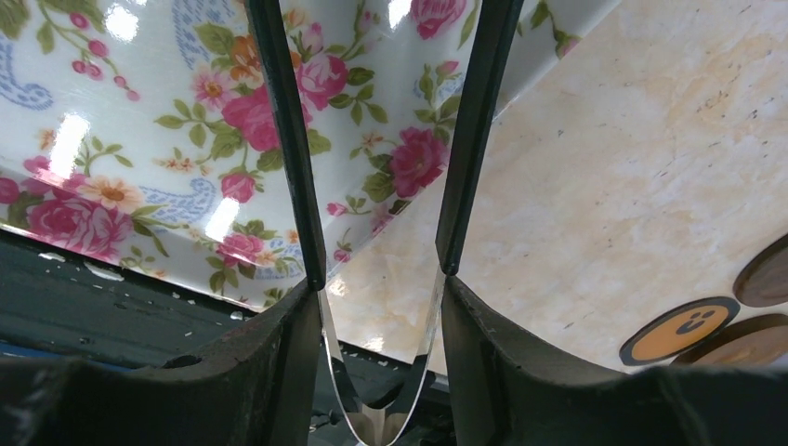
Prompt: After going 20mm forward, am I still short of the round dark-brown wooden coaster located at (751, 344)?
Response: Yes

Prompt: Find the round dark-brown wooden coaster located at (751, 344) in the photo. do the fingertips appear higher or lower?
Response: Higher

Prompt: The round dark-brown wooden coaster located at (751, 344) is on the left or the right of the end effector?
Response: Right

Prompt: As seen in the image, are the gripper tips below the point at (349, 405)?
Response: No

